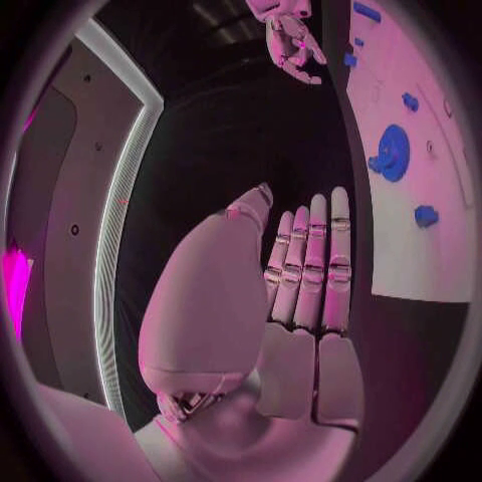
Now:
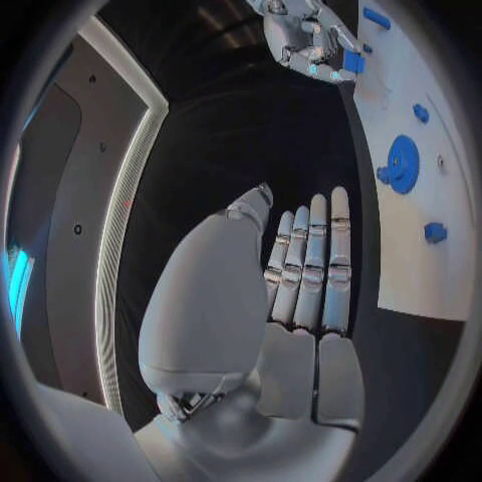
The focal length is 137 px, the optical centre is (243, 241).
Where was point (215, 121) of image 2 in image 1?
[211, 117]
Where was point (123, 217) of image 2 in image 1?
[120, 215]
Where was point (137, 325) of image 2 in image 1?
[136, 324]
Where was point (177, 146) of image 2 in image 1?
[173, 143]
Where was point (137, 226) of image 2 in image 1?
[134, 224]
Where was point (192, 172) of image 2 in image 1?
[188, 168]
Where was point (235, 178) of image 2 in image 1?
[231, 173]
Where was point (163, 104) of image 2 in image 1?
[158, 102]
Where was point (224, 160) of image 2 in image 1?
[220, 156]
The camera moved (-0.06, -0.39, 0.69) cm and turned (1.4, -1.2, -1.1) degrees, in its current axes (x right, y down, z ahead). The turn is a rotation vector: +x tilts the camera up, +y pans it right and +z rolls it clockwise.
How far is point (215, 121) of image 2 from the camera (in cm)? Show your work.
Same point in image 1: (211, 117)
Lens distortion: too large to triangulate
Depth by eye ≈ 76.1 cm
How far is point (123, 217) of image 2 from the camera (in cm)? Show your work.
Same point in image 1: (120, 215)
Lens distortion: too large to triangulate
Depth by eye ≈ 88.5 cm
